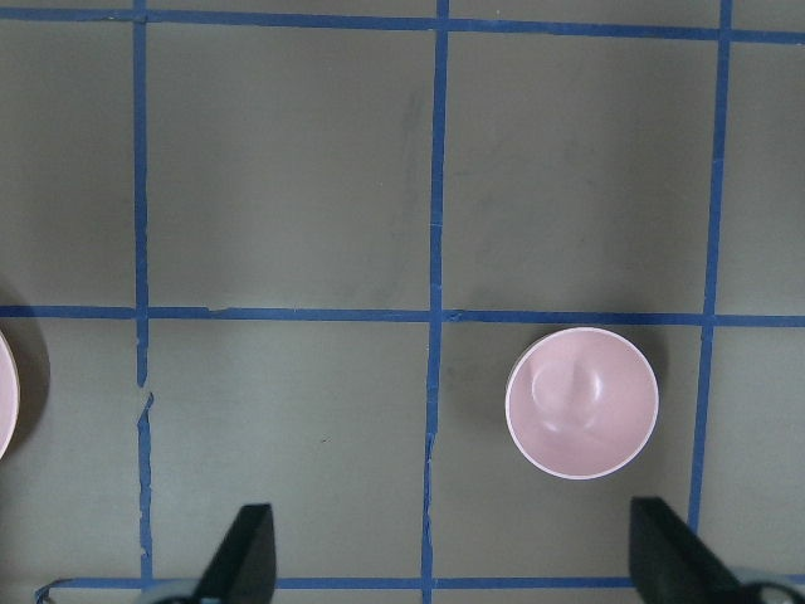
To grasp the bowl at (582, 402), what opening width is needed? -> 0.118 metres wide.
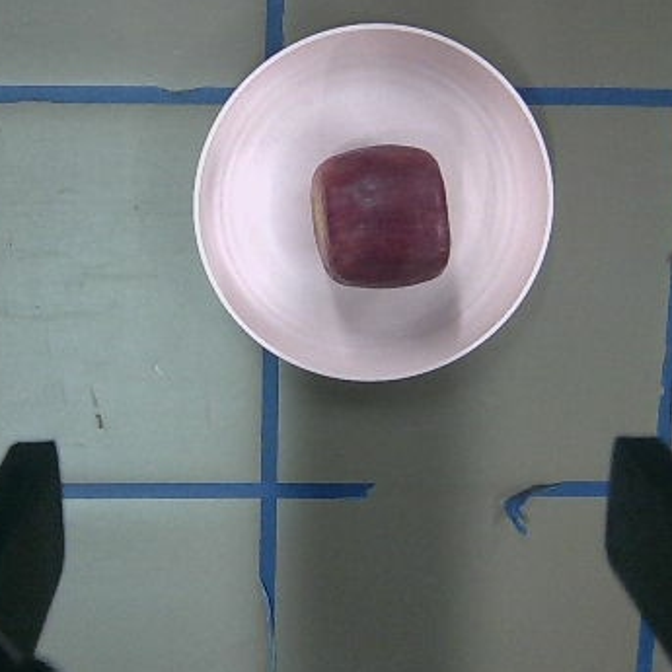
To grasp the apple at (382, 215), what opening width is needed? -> 0.065 metres wide.
